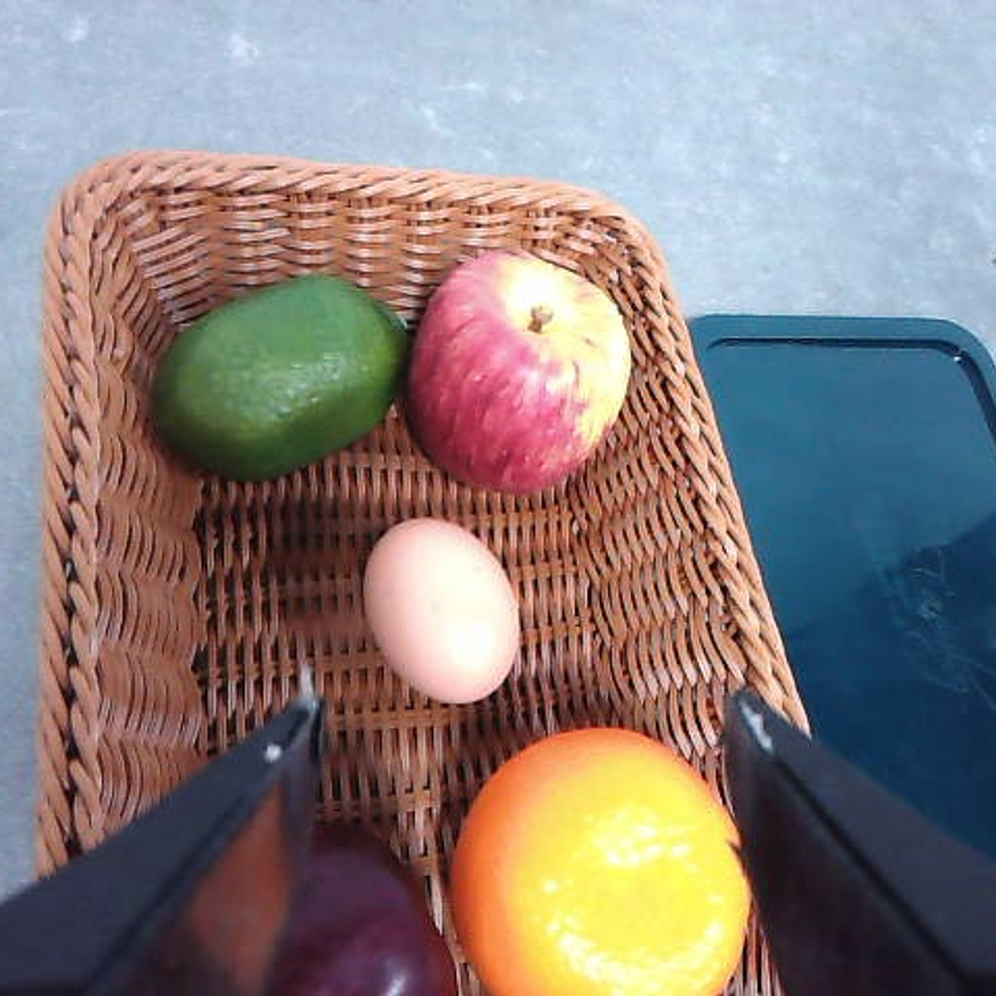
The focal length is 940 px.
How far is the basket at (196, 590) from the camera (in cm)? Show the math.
Physical size ≈ 19.7 cm
Opposite edges: (43, 548), (753, 556)
Size in the image = sqrt((753 - 43)^2 + (556 - 548)^2) = 710 px
Depth = focal length * physical size / size in the image = 940 * 19.7 / 710 = 26.1 cm
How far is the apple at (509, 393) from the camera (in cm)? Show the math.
Physical size ≈ 7.5 cm
Opposite edges: (472, 485), (559, 269)
Size in the image = sqrt((559 - 472)^2 + (485 - 269)^2) = 233 px
Depth = focal length * physical size / size in the image = 940 * 7.5 / 233 = 30.3 cm
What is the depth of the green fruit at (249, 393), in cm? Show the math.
Physical size ≈ 8.1 cm
Opposite edges: (162, 437), (399, 318)
Size in the image = sqrt((399 - 162)^2 + (437 - 318)^2) = 265 px
Depth = focal length * physical size / size in the image = 940 * 8.1 / 265 = 28.7 cm
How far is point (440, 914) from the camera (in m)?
0.27
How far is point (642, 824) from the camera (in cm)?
23.7
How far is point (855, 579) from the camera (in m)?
0.38
